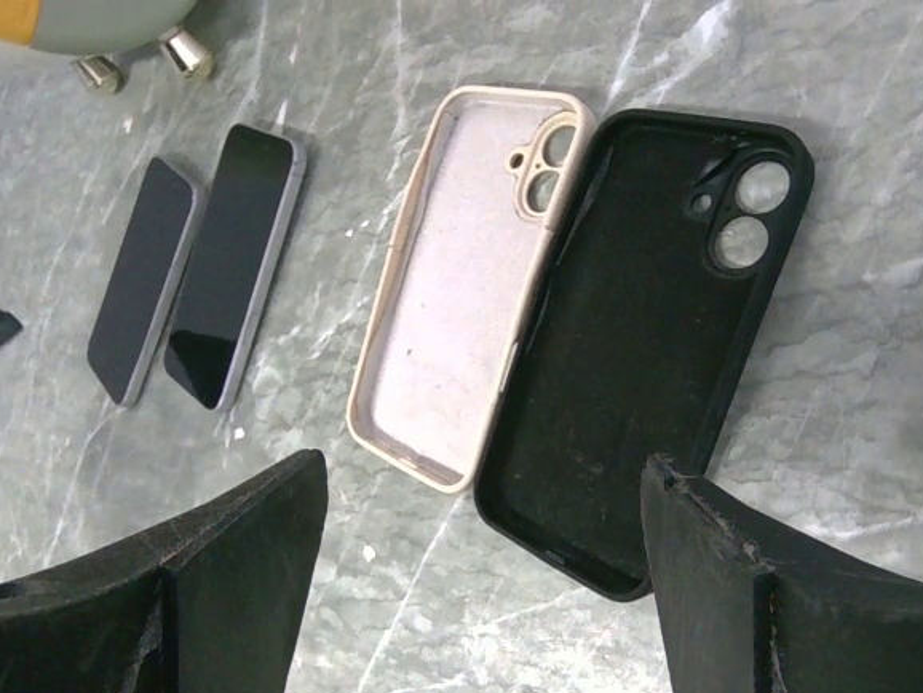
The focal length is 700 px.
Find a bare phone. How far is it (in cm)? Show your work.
Pixel: (152, 254)
Opposite edges: (107, 394), (180, 174)
Size in pixels = sqrt((180 - 107)^2 + (394 - 174)^2) = 232 px
Real size ≈ 14.5 cm
Distance = focal length * real size / size in pixels = 700 * 14.5 / 232 = 43.8 cm
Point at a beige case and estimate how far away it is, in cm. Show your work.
Pixel: (471, 224)
Opposite edges: (395, 466), (523, 89)
Size in pixels = sqrt((523 - 395)^2 + (466 - 89)^2) = 398 px
Real size ≈ 15.4 cm
Distance = focal length * real size / size in pixels = 700 * 15.4 / 398 = 27.1 cm
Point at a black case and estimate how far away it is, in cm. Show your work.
Pixel: (645, 318)
Opposite edges: (550, 563), (718, 118)
Size in pixels = sqrt((718 - 550)^2 + (563 - 118)^2) = 476 px
Real size ≈ 15.3 cm
Distance = focal length * real size / size in pixels = 700 * 15.3 / 476 = 22.5 cm
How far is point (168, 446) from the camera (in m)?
0.398
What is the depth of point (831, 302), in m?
0.197
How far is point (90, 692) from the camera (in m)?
0.066
